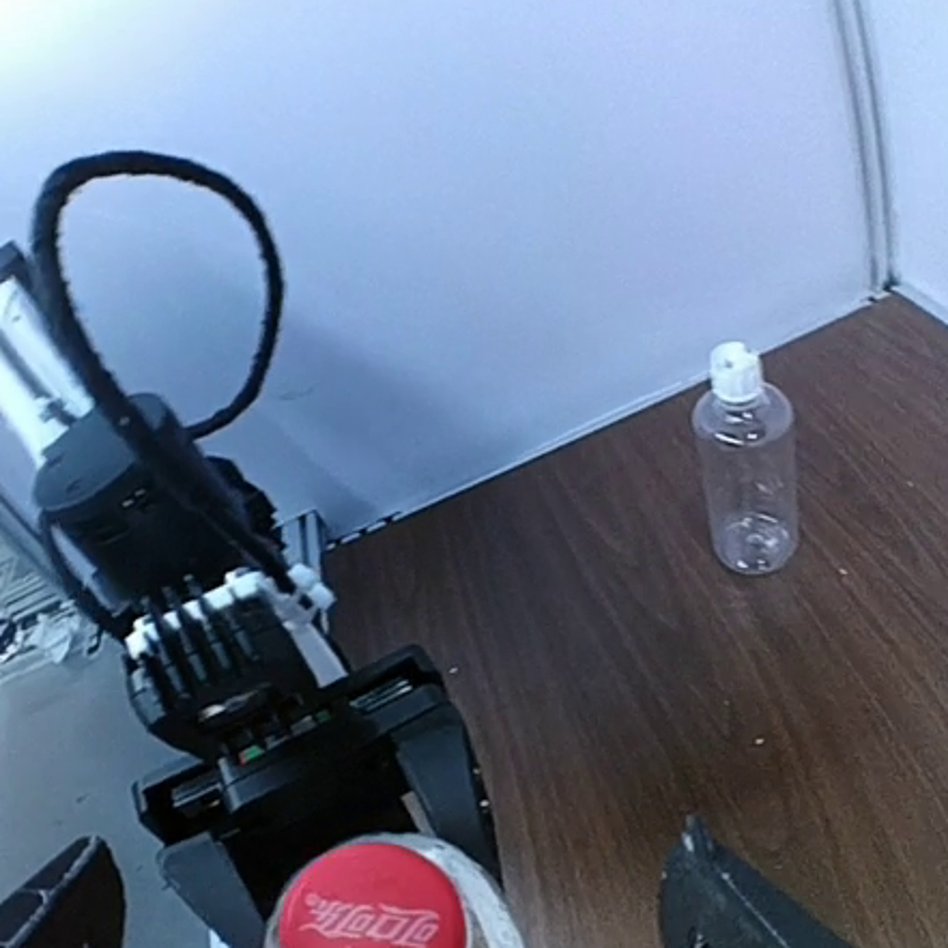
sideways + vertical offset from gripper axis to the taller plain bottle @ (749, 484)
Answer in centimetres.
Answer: 24.2 cm to the right / 8.4 cm down
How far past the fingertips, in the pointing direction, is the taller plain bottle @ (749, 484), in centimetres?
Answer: 34.9 cm
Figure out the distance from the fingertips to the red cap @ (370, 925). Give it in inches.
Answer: 0.4 in
